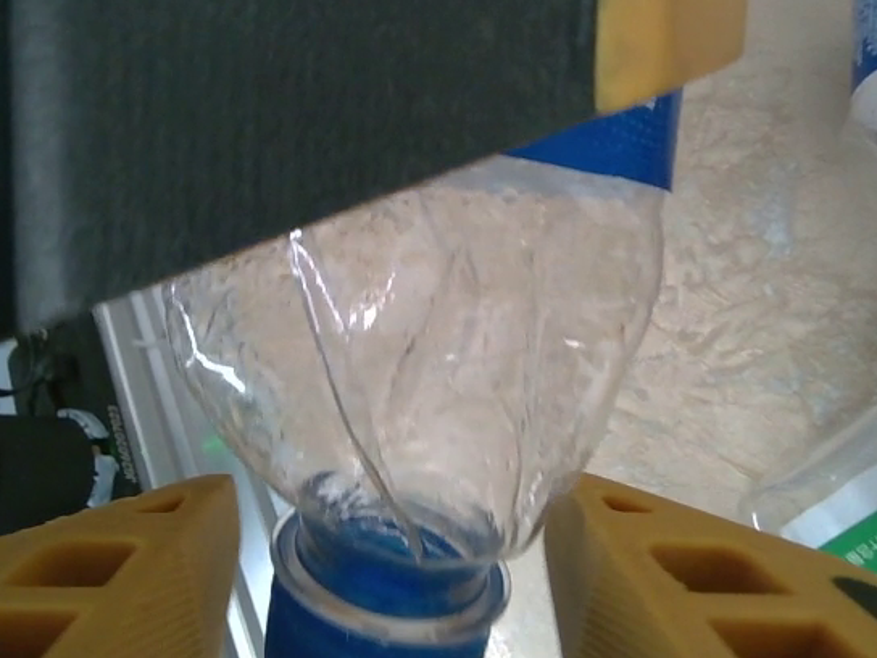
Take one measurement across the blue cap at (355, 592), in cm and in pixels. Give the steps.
True size ≈ 3.1 cm
Endpoints: (271, 587), (508, 601)
Apparent size = √((508 - 271)² + (601 - 587)²) = 237 px
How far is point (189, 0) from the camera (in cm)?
3.5
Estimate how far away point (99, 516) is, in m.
0.076
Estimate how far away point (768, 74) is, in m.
0.228
